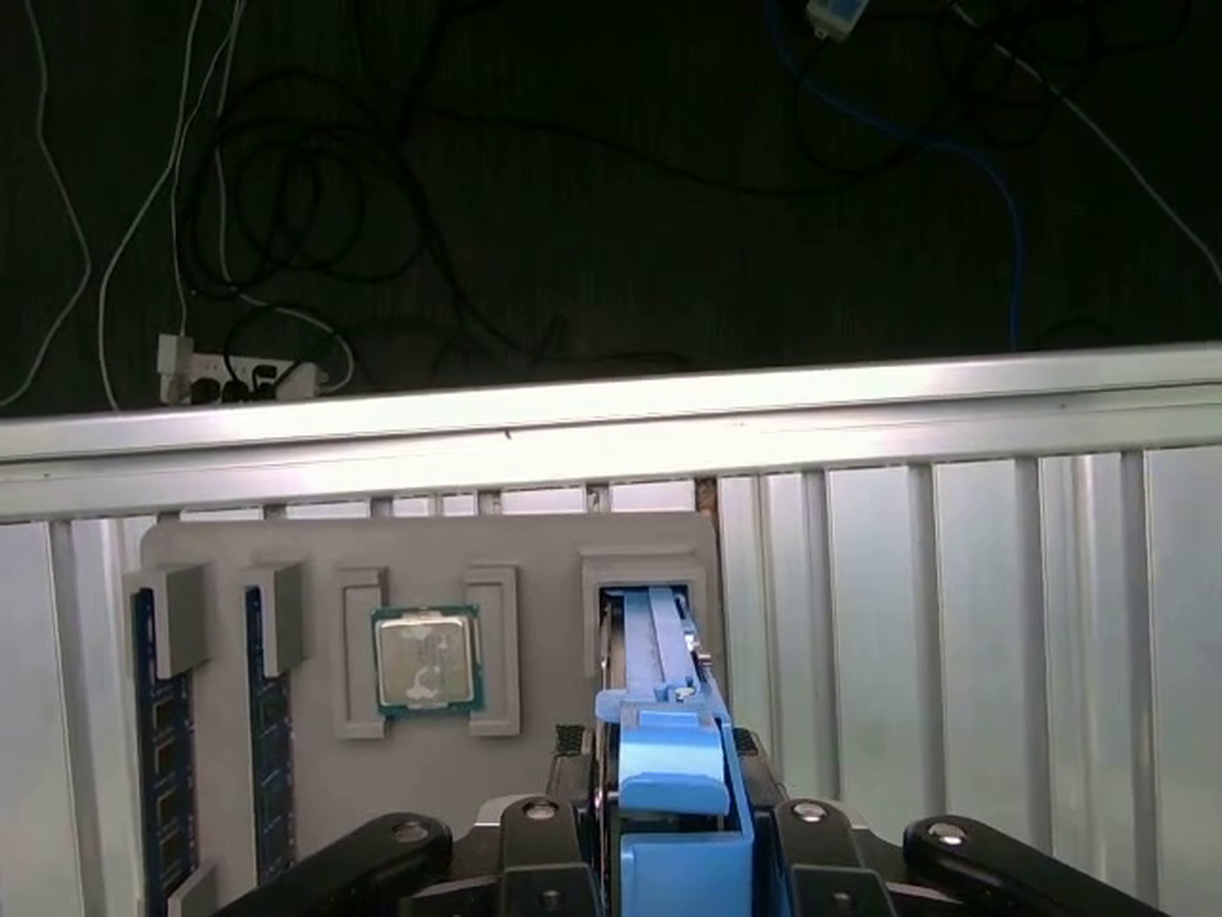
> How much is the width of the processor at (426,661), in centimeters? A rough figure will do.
4 cm
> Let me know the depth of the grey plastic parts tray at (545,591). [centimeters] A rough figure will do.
27 cm
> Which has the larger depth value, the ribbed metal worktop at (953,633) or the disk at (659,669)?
the ribbed metal worktop
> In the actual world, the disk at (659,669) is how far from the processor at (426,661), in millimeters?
120 mm
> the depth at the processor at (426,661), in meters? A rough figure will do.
0.26 m
